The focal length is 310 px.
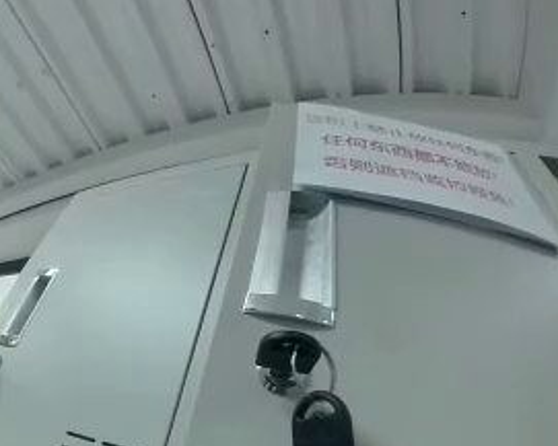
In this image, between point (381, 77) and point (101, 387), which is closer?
point (101, 387)

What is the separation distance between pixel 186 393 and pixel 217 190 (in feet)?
0.732

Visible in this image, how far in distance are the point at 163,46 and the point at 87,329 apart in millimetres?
1348

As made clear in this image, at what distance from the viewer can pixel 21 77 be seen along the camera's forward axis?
1259 millimetres

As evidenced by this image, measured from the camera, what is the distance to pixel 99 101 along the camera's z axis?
54.63 inches

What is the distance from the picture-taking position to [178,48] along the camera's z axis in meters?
1.251

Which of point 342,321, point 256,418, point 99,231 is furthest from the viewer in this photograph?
point 99,231

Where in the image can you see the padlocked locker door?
(423,350)

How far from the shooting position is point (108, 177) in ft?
4.679

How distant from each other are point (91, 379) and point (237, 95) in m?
1.379

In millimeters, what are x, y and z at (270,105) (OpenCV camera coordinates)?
(-24, -504, 1406)

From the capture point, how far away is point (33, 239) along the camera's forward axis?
5.289ft

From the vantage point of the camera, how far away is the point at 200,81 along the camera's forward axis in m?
1.344

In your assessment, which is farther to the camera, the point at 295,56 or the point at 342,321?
the point at 295,56

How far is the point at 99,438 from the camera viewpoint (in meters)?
0.143

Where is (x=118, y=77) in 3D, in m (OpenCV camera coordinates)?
(-0.666, -0.698, 1.318)

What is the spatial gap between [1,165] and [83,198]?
188.6cm

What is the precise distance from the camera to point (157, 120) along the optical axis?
1.462 meters
